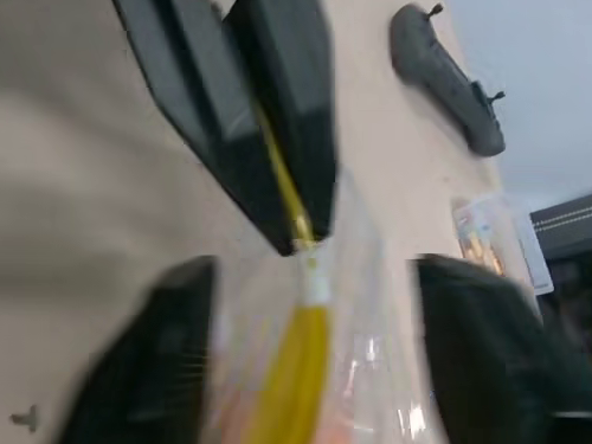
- distance camera the spot at 423,122
No need to be exact. Don't use digits.
- Forty-eight centimetres.
- Depth reading at the spot at 140,220? No need to be exact. Don't use digits.
- Eighteen centimetres.
- depth of the spot at 418,219
No need to be exact. Don't use digits.
- Thirty-nine centimetres.
